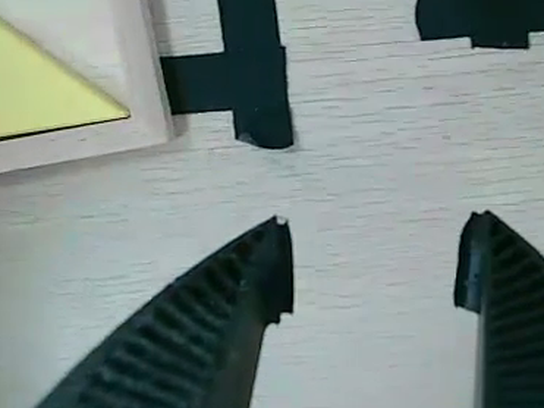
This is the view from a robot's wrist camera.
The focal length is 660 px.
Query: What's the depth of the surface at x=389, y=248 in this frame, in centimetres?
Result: 21.9
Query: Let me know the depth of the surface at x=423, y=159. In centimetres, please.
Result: 21.2
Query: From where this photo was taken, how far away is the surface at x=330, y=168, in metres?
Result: 0.216
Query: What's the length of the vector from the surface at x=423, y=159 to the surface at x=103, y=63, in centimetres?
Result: 10.7
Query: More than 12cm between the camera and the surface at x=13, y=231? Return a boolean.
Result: True
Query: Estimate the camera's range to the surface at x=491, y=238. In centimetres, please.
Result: 12.3
